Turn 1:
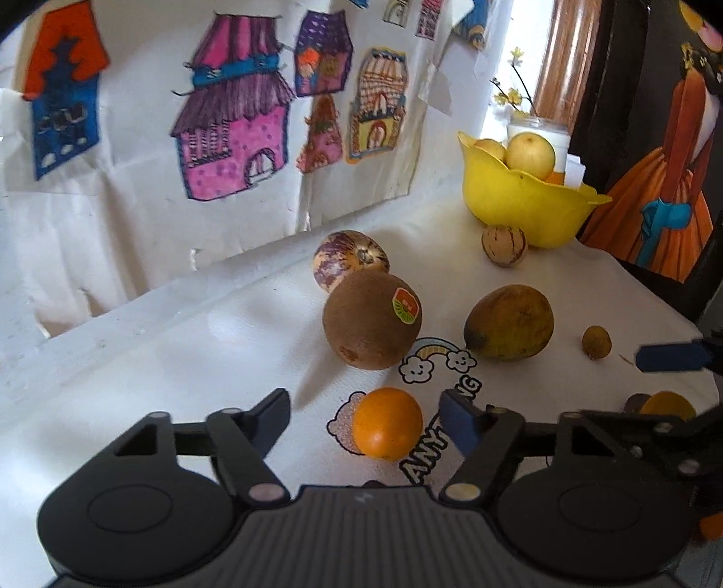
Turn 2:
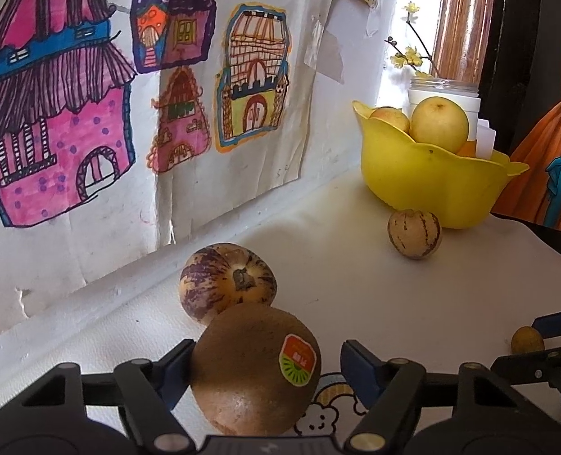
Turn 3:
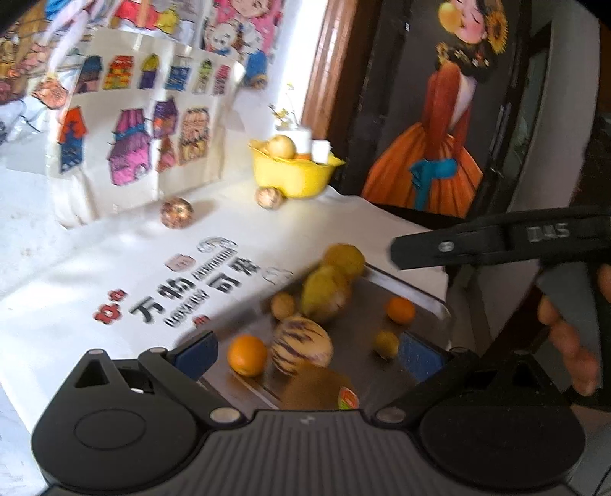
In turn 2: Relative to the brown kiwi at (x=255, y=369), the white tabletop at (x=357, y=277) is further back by 136mm.
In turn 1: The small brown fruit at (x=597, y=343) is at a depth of 237mm.
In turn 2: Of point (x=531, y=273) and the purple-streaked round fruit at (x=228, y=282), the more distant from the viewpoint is point (x=531, y=273).
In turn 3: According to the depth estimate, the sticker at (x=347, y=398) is 178mm from the camera.
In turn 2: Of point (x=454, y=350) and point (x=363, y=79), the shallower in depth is point (x=454, y=350).
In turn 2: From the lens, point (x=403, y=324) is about 214mm away.
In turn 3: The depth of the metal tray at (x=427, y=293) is 374mm.
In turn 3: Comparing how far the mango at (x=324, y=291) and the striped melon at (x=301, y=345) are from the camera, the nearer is the striped melon.
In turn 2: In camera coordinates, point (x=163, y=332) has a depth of 176mm.
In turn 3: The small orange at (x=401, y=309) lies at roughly 322mm from the camera.
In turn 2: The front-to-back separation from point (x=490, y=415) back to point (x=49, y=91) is 49mm.
